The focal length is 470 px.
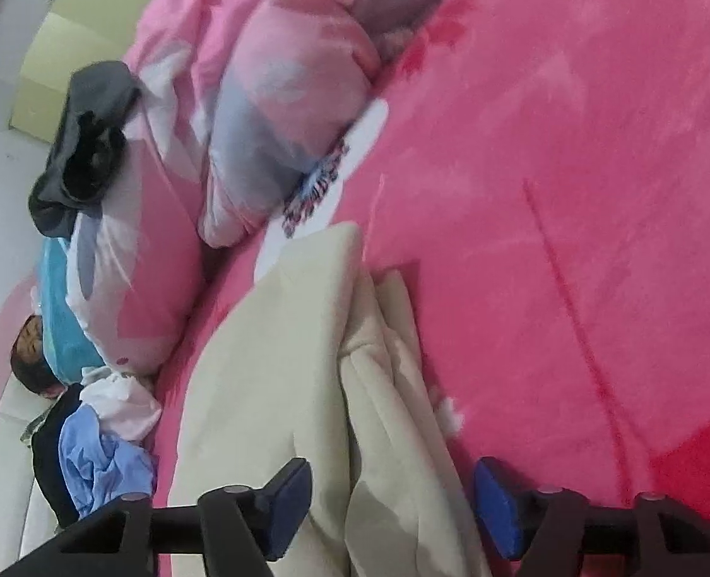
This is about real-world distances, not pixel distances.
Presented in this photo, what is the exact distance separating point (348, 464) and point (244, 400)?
2.88 inches

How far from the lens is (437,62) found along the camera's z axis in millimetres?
376

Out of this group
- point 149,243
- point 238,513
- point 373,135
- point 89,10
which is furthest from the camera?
point 89,10

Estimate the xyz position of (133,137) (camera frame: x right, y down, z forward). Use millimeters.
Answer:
(-282, -198, 532)

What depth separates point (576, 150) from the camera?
18.6 centimetres

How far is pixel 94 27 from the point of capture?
1.717 m

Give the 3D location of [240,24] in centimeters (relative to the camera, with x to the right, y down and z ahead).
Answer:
(-16.5, -37.2, 57.0)

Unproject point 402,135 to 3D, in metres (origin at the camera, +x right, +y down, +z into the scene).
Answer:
(0.036, -0.123, 0.362)

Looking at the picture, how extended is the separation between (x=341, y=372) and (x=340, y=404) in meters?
0.014

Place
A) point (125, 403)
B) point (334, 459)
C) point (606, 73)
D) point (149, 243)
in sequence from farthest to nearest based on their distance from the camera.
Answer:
point (125, 403), point (149, 243), point (606, 73), point (334, 459)

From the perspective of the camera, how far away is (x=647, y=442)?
4.15 inches

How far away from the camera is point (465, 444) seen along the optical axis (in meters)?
0.161

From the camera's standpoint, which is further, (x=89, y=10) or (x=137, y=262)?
(x=89, y=10)

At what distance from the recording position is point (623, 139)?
6.48 inches

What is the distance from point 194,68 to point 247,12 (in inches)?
4.53

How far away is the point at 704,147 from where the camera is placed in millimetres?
128

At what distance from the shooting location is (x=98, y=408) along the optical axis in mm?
699

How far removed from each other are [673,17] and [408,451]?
9.34 inches

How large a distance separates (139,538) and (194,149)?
1.850ft

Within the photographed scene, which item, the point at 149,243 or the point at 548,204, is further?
the point at 149,243

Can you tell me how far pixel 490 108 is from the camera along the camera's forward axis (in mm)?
268

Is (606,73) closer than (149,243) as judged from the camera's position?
Yes

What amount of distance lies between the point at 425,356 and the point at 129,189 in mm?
493
